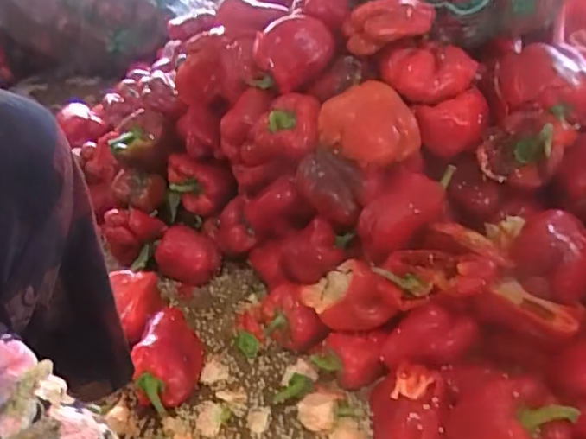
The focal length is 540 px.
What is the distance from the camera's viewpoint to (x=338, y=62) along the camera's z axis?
81.7 cm

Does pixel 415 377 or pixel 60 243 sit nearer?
pixel 60 243

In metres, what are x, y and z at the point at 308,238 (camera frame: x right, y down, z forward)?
(0.020, 0.024, 0.688)

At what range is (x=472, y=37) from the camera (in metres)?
0.872

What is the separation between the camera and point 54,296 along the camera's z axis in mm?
449

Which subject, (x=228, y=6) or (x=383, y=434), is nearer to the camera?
(x=383, y=434)

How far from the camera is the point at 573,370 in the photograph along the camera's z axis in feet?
1.699

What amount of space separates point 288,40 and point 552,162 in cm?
39.2

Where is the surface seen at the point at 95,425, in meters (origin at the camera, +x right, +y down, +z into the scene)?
(-0.112, 0.117, 0.309)

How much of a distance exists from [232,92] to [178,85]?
0.279 ft

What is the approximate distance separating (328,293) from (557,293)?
26.2 cm

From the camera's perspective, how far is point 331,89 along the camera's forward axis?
2.582ft

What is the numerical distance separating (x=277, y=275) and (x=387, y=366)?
205 mm

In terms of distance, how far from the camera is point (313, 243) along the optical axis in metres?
0.682

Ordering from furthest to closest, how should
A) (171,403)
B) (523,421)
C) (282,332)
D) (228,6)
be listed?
(228,6) > (282,332) > (171,403) > (523,421)

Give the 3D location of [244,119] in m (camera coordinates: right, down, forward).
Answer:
(-0.069, -0.142, 0.770)

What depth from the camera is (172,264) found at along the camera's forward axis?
852 mm

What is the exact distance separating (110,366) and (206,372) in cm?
21.8

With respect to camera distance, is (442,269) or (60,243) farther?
(442,269)

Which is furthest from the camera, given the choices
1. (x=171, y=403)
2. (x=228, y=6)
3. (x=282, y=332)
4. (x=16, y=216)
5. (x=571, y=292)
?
(x=228, y=6)

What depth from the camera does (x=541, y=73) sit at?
736mm

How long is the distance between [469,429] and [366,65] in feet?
1.689

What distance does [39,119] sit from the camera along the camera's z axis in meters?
0.361
